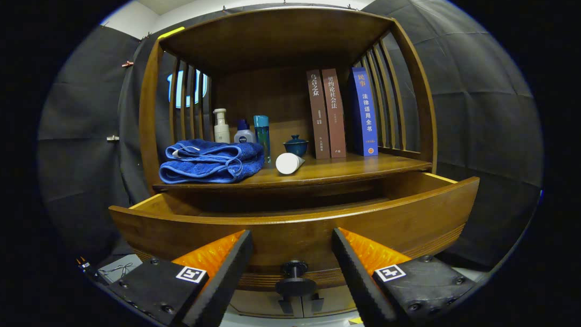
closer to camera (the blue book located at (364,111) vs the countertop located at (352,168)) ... The countertop.
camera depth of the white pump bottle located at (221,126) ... 45.4 cm.
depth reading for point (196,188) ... 25.4 cm.
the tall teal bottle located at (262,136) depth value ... 45.5 cm.
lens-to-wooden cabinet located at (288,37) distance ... 33.3 cm.
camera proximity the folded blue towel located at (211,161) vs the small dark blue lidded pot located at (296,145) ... The folded blue towel.
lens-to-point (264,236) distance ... 13.5 cm.
